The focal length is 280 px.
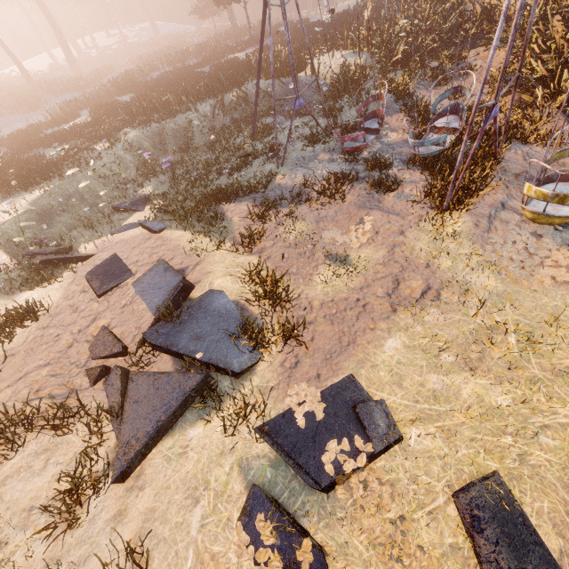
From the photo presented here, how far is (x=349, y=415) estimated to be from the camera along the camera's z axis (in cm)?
416

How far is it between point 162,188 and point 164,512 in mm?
10892

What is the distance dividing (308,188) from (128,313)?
250 inches

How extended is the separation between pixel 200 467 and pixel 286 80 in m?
17.5

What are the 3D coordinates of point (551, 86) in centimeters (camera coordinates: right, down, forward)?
(816, -604, 869)

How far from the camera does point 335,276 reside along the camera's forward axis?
6.23 m

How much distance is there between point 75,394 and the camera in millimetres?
5512

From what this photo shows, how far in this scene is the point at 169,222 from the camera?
9383 mm

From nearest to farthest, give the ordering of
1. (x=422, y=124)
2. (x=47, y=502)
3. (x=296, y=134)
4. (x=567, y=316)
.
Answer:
(x=47, y=502) → (x=567, y=316) → (x=422, y=124) → (x=296, y=134)

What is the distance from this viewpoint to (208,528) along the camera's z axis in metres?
3.67

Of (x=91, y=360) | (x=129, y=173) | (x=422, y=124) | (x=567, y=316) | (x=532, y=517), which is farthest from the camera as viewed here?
(x=129, y=173)

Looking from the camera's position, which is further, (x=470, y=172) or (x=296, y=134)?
(x=296, y=134)

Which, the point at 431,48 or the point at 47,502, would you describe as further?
the point at 431,48

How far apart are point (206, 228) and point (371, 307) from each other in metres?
5.34

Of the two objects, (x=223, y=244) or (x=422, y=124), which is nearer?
(x=223, y=244)

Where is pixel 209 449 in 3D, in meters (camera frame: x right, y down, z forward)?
(-1.14, 2.50, 4.32)

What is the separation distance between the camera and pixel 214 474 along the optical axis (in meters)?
4.07

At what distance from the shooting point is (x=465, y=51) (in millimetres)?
13062

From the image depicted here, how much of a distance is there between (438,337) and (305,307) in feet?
7.93

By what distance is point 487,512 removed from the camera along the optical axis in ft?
10.3

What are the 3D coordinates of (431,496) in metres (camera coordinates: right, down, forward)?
(1.76, 2.54, 3.40)

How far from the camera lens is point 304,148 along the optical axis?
11.2 m

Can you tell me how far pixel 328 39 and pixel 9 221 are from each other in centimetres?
2118
